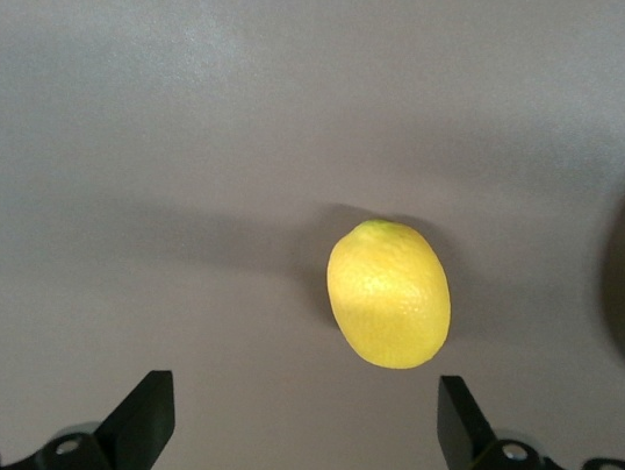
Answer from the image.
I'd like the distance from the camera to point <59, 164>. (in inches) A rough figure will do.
11 in

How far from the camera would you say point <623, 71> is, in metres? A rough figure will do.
0.23 m

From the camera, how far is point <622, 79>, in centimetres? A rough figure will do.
23 cm

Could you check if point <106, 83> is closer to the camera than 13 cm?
No

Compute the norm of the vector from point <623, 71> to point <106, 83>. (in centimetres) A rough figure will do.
28 cm

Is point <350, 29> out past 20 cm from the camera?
Yes

